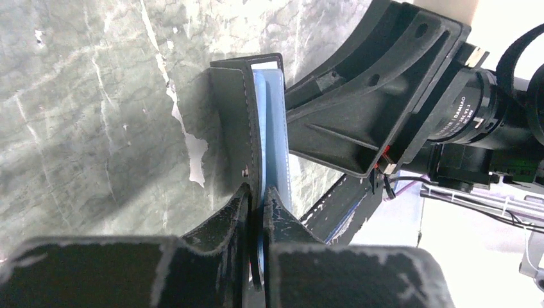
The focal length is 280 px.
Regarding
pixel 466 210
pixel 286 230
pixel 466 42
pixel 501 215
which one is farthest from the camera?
pixel 466 210

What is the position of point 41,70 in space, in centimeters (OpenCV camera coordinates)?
(-9.7, -3.6, 11.5)

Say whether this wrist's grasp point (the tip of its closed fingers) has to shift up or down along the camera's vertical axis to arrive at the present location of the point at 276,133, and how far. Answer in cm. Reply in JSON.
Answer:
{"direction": "up", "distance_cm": 2.8}

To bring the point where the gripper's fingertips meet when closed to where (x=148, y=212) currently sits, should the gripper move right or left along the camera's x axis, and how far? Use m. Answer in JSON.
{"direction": "left", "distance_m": 0.067}

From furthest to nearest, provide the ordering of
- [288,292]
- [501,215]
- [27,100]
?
[501,215], [27,100], [288,292]

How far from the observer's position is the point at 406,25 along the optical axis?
174 mm

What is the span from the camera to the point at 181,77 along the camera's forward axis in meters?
0.164

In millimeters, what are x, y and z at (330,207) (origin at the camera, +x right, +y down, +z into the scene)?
(74, 65, 349)

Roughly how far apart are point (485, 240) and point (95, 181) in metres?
1.109

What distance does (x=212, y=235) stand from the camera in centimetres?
8.1

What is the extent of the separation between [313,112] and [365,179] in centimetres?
28.9

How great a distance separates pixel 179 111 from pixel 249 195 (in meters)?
0.077

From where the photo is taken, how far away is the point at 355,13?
1.001ft

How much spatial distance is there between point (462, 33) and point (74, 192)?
20.6 centimetres

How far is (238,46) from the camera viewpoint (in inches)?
7.58

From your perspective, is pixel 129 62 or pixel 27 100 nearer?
pixel 27 100

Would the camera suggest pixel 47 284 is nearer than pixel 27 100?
Yes

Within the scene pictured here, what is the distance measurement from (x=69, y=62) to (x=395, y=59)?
0.524 ft

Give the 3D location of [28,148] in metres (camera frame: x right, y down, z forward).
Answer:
(-0.104, -0.003, 0.117)

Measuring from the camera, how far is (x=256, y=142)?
0.118m

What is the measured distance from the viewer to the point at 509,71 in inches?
7.18

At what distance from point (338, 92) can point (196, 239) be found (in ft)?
0.401

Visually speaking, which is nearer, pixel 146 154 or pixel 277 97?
pixel 277 97

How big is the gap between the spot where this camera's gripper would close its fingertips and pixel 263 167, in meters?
0.028

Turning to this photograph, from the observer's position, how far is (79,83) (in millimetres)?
126

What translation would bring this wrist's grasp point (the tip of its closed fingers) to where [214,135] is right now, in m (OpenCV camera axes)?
(-0.033, -0.031, 0.042)

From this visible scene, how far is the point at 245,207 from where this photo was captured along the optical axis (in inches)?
4.25
